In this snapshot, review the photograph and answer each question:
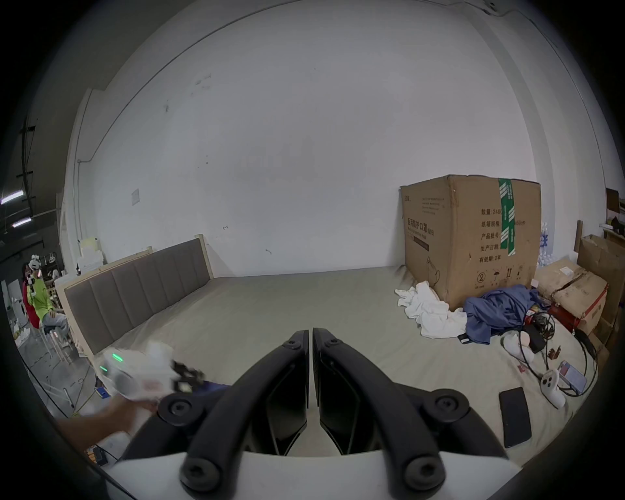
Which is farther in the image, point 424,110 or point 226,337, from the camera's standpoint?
point 424,110

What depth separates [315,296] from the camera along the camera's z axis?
89.9 cm

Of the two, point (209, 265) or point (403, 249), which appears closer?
point (403, 249)

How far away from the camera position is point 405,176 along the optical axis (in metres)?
1.00

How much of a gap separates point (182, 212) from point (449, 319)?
192.7cm

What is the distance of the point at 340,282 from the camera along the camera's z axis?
3.334 ft

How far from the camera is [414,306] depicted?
0.62 m

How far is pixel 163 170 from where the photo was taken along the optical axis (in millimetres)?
1310

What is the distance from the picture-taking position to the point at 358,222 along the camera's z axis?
112.8 centimetres

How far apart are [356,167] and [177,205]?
5.029 feet

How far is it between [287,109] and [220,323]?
1.34 meters

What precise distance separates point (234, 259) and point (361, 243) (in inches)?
37.62

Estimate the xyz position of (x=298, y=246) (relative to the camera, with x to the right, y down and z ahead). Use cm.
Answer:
(-9.9, -2.5, 124.2)

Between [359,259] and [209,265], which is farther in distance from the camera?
[209,265]

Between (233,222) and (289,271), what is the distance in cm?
55.3

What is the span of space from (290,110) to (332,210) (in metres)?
0.76

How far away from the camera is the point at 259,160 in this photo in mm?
1140

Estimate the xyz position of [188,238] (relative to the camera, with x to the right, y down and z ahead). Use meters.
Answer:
(-1.108, -0.106, 1.419)

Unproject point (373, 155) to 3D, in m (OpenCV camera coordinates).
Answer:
(0.371, -0.584, 1.004)

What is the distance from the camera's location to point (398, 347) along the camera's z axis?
1.547ft

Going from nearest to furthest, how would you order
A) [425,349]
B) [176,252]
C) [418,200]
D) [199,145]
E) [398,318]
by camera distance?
[425,349] → [398,318] → [418,200] → [176,252] → [199,145]

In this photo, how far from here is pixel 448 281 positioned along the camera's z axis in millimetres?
528

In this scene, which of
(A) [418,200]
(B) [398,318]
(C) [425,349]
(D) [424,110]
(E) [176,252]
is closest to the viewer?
(C) [425,349]
